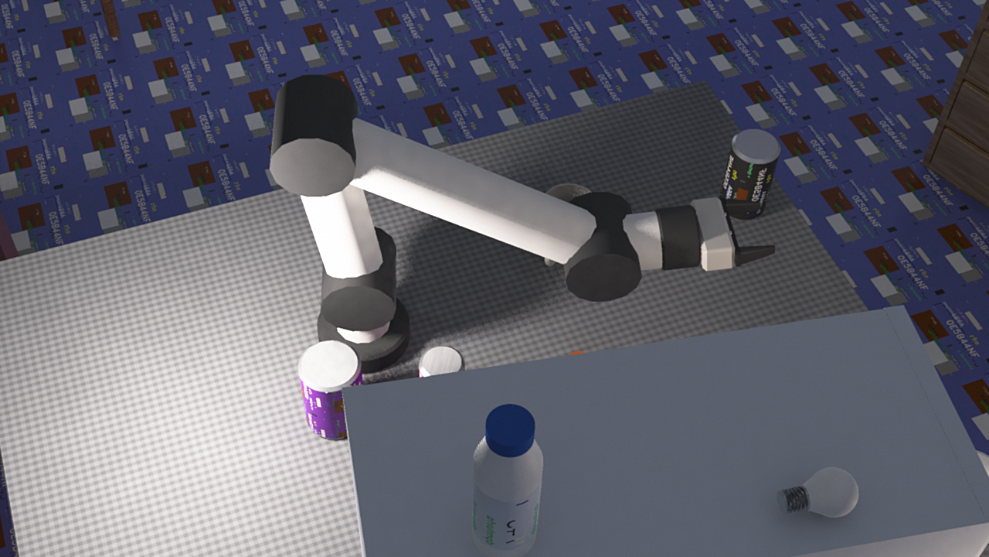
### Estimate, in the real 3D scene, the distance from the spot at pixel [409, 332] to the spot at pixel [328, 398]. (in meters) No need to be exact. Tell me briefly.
Around 0.2 metres, point to point.

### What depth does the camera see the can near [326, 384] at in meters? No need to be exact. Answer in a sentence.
The depth is 1.5 metres.

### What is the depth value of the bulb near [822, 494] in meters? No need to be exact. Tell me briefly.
Approximately 0.9 metres.

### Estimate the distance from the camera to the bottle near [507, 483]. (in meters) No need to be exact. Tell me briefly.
Somewhere near 0.8 metres.

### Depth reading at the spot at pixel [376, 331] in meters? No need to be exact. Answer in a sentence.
The spot at pixel [376, 331] sits about 1.6 metres away.

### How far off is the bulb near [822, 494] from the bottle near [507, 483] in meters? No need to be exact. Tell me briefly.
Around 0.2 metres, point to point.

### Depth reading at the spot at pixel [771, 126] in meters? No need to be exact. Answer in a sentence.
The spot at pixel [771, 126] sits about 3.0 metres away.

